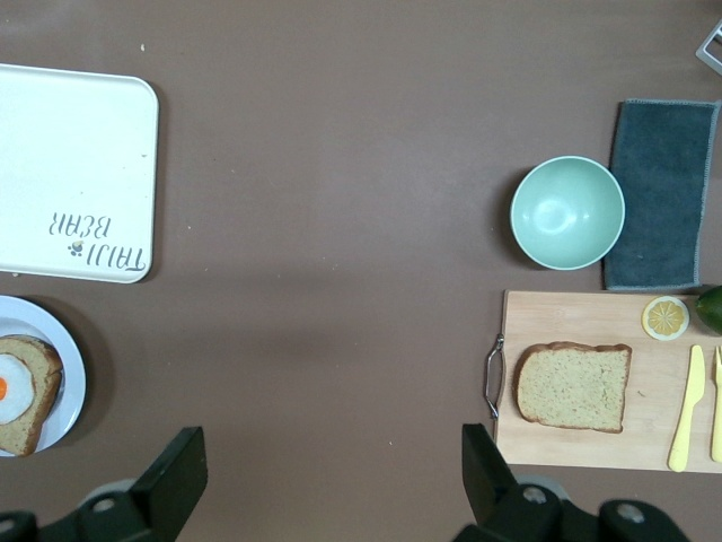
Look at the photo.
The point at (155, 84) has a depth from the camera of 56.0 cm.
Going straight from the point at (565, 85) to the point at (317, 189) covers 34.0 cm.
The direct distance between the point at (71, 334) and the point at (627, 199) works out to 76.5 cm.
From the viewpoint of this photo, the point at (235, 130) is 56.3 cm away.
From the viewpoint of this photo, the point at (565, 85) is 54.5 cm away.
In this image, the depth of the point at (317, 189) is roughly 56.7 cm.
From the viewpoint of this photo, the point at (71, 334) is 60.0 cm away.
